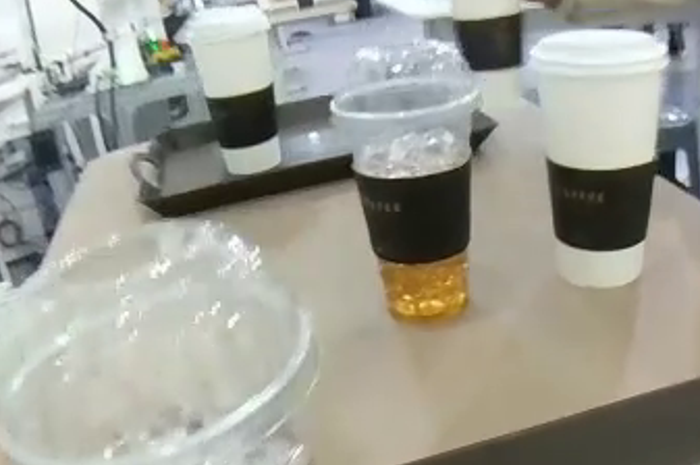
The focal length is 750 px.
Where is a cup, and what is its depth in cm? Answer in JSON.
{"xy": [601, 77], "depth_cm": 42.5}
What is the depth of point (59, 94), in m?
2.433
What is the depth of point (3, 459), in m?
0.415
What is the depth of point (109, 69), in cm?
228.4
